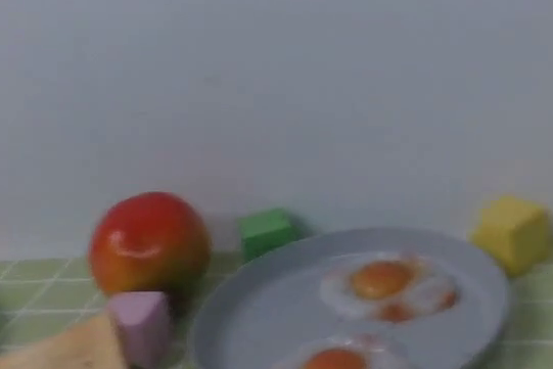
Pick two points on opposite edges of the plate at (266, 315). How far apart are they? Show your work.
Real size ≈ 18.4 cm
Edge pixels: (192, 360), (509, 297)
Size in pixels = √((509 - 192)² + (360 - 297)²) = 323 px
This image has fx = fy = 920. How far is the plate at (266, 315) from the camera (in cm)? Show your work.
Distance = focal length · real size / size in pixels = 920 · 18.4 / 323 = 52.4 cm
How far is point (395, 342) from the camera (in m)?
0.53
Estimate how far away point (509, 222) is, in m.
0.57
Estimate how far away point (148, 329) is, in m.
0.55
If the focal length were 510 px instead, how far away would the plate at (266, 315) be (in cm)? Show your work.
Distance = focal length · real size / size in pixels = 510 · 18.4 / 323 = 29.1 cm
